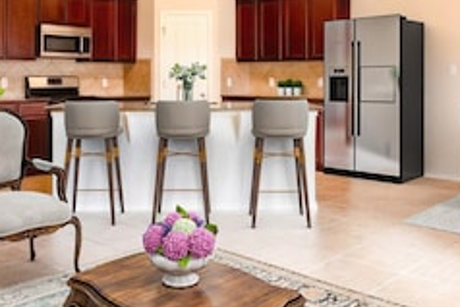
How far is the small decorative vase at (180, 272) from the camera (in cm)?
206.5
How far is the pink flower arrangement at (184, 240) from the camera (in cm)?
203.7
